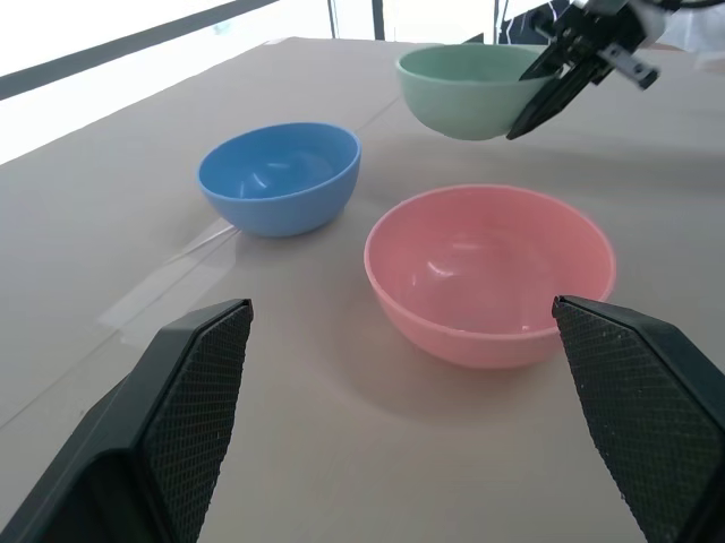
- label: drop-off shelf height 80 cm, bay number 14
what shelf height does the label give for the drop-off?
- 80 cm
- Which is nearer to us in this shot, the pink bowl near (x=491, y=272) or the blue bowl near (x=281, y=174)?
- Of the two, the pink bowl near (x=491, y=272) and the blue bowl near (x=281, y=174), the one nearest the camera is the pink bowl.
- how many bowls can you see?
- three bowls
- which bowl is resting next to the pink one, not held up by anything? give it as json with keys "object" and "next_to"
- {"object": "blue bowl", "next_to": "pink bowl"}
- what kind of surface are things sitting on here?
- a pale, greyish tabletop
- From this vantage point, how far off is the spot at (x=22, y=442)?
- The depth of the spot at (x=22, y=442) is 24.5 centimeters.
